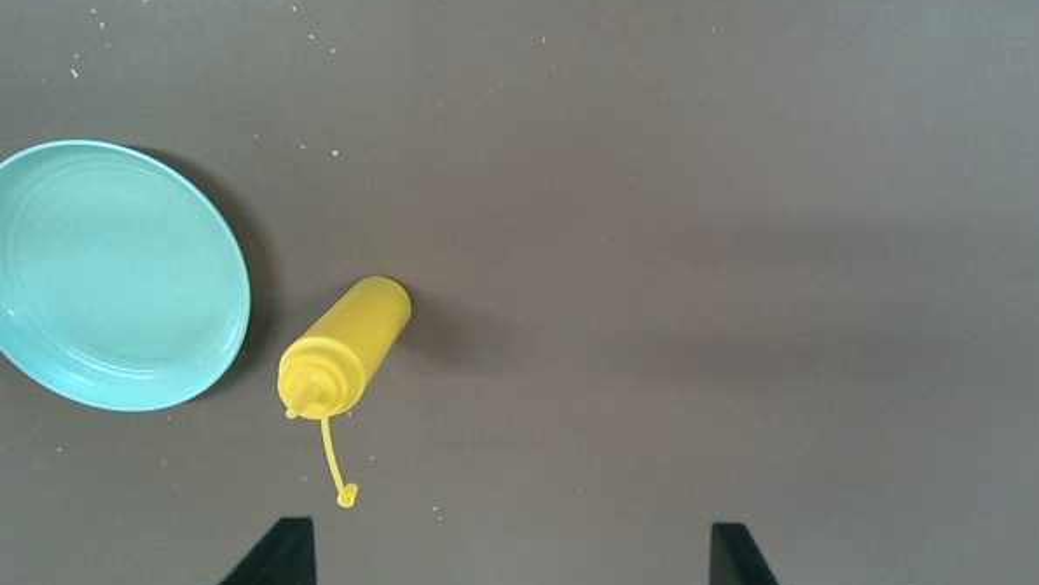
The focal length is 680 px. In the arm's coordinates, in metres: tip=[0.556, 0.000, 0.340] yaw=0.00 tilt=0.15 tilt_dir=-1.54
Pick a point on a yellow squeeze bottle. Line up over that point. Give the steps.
Yellow squeeze bottle: pixel (327, 367)
Going straight down, the gripper lands at: (540, 249)
Offset right in the picture ≈ -0.113 m
Offset up in the picture ≈ -0.034 m
Picture right, in the arm's axes = (cos(yaw), sin(yaw)) = (cos(0.00), sin(0.00)) = (1.000, 0.000)
Picture up, in the arm's axes = (-sin(yaw), cos(yaw)) = (0.000, 1.000)
Move = offset right · picture right + offset up · picture up = -0.113 · (1.000, 0.000) + (-0.034) · (0.000, 1.000) = (-0.113, -0.034) m
New position = tip + move = (0.556, 0.000) + (-0.113, -0.034) = (0.443, -0.034) m
Length of the move = √((-0.113)² + (-0.034)²) = 0.118 m
Lined up before moving (within 0.02 m)? 0.118 ≥ 0.02, so no
